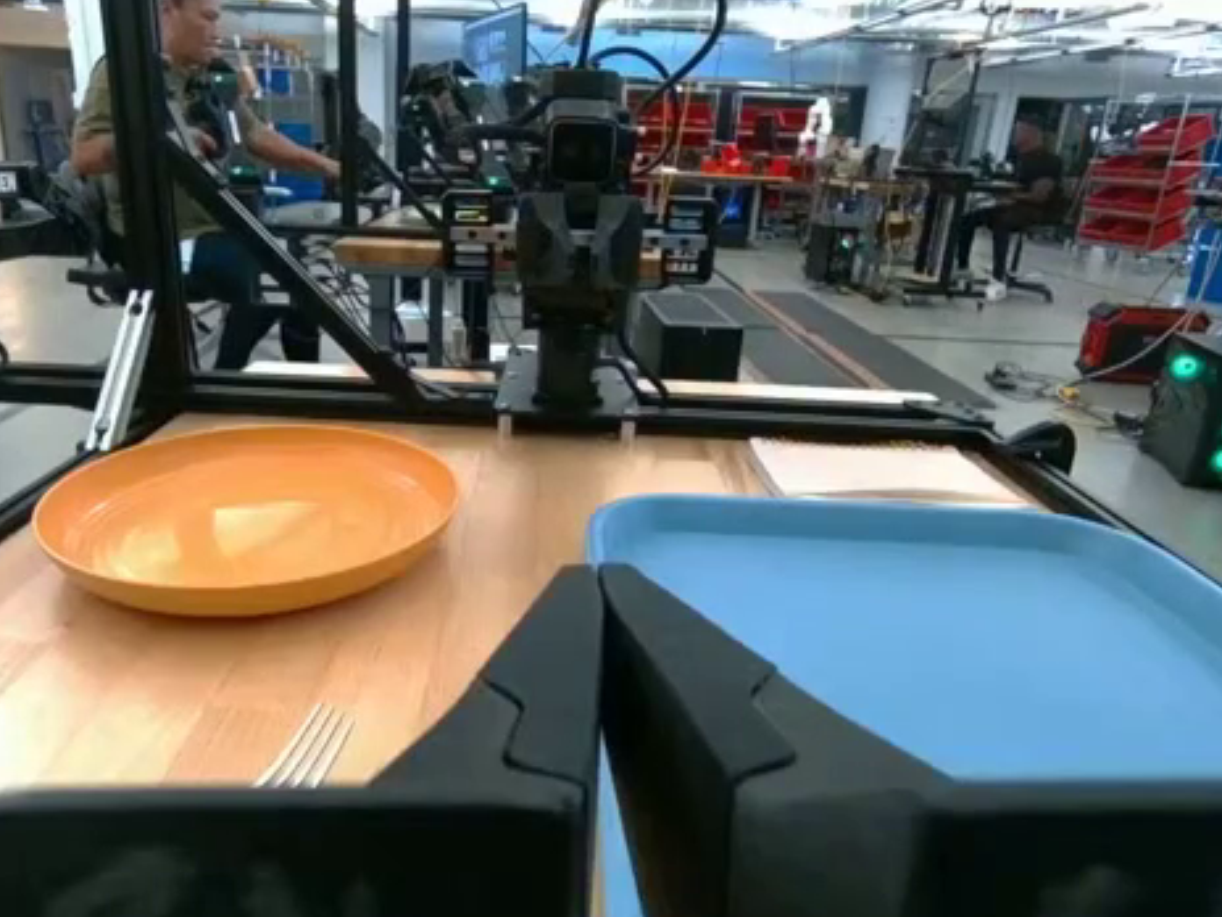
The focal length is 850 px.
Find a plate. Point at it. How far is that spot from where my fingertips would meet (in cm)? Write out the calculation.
Where the fingertips would meet: pixel (612, 607), depth: about 10.9 cm
Plate: pixel (230, 523), depth: about 55.5 cm
Ahead = object depth - fingertip depth = 55.5 - 10.9 = 44.6 cm
Right of the fingertips: about -20.7 cm
Down from the fingertips: about 2.1 cm
Total distance = sqrt(ahead^2 + right^2 + down^2) = sqrt(44.6^2 + (-20.7)^2 + 2.1^2) = 49.2 cm
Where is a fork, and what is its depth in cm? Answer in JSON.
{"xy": [306, 760], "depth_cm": 34.7}
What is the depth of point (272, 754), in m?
0.349
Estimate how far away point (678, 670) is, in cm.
7.6
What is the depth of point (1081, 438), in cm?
330.7
